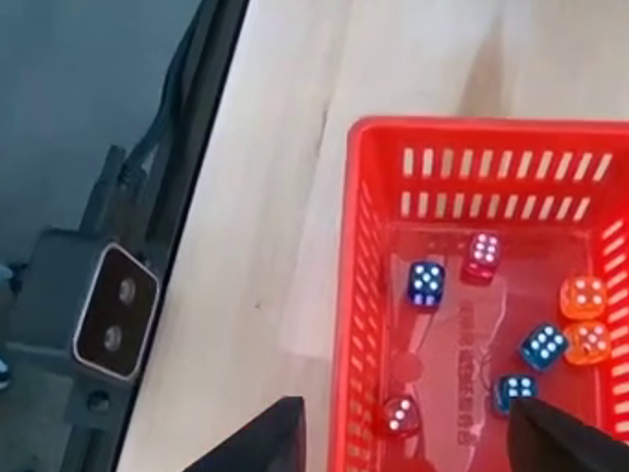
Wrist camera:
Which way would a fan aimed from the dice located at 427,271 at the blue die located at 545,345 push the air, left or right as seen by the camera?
Right
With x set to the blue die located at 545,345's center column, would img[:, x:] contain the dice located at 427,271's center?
No
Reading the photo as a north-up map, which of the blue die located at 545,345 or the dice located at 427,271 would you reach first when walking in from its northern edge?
The dice
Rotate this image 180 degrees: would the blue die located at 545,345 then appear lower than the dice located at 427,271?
No
